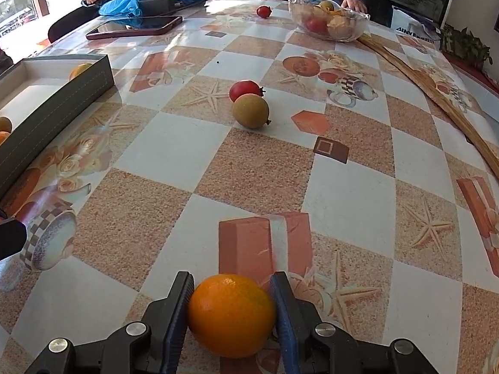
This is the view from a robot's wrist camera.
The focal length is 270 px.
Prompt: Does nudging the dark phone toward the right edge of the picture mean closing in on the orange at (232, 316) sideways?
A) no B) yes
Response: B)

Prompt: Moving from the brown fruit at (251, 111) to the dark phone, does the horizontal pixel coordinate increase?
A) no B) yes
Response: A)

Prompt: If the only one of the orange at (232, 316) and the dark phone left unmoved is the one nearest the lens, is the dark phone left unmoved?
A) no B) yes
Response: A)

